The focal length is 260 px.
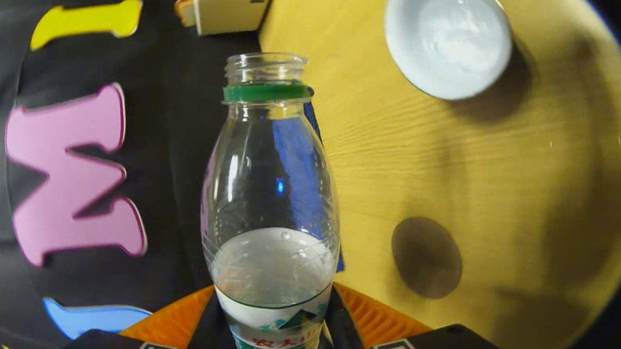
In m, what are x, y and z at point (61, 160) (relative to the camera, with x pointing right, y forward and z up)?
(-0.447, 0.289, 0.029)

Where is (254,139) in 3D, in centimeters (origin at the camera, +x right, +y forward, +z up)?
(-2.0, 8.7, 1.4)

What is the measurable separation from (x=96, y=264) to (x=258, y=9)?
64.3 cm

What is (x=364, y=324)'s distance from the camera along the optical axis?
0.310ft

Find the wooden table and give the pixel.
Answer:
[526, 159]

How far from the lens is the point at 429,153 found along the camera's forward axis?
198mm

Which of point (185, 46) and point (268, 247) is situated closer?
point (268, 247)

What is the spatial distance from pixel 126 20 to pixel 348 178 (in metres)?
0.60

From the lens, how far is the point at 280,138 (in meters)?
0.09

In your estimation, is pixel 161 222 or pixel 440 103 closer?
pixel 440 103

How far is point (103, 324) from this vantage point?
11.01 inches

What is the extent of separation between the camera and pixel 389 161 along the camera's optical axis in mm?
254

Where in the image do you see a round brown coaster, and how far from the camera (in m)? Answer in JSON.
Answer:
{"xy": [426, 257], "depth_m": 0.216}

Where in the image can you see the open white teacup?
(447, 33)

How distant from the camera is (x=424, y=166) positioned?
0.21m

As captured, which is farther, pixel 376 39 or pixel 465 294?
pixel 376 39

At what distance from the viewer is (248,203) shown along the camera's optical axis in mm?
88

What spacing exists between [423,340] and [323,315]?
5.8 centimetres

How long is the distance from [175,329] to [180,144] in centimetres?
39.4

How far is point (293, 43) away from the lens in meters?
0.37
